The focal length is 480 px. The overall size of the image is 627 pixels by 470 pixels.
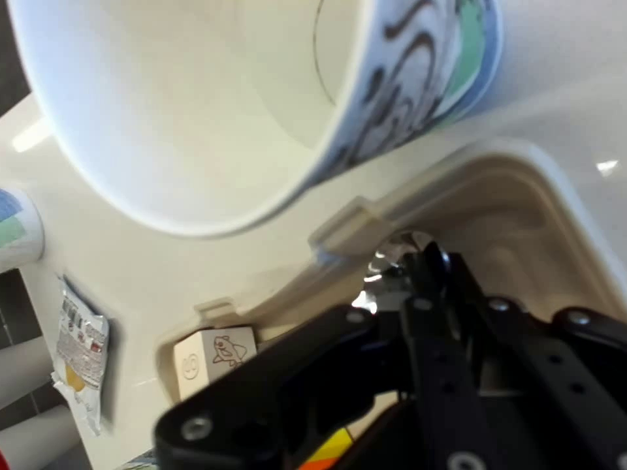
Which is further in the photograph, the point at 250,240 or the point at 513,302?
the point at 250,240

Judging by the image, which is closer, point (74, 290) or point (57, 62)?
point (57, 62)

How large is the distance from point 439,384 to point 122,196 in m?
0.07

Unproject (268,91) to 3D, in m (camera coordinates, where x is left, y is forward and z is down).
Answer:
(0.014, 0.151, -0.045)

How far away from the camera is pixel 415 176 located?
0.597 feet

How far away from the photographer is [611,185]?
0.474 feet

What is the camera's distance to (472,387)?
8.7cm

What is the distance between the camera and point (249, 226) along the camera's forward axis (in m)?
0.08

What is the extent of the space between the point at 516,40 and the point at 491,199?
0.170 feet

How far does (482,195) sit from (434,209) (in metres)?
0.02

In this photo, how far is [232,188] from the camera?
10.9 centimetres

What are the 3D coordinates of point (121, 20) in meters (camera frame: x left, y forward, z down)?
(0.045, 0.116, -0.051)

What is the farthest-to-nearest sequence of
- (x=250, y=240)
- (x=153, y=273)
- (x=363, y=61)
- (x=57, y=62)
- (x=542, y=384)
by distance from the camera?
(x=153, y=273), (x=250, y=240), (x=57, y=62), (x=542, y=384), (x=363, y=61)

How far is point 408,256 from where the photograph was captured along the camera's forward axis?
0.16 meters

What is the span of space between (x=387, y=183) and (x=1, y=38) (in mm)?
2071

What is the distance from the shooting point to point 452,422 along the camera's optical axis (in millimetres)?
76

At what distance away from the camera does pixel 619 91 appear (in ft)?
0.45

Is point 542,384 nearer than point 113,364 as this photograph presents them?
Yes

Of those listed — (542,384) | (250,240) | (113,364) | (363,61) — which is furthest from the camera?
(113,364)

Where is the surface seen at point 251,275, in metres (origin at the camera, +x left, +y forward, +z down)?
(0.032, 0.249, 0.021)

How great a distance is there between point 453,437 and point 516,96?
12.1 cm

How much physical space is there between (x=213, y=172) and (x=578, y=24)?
11.6 cm

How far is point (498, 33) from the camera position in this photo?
14.6cm
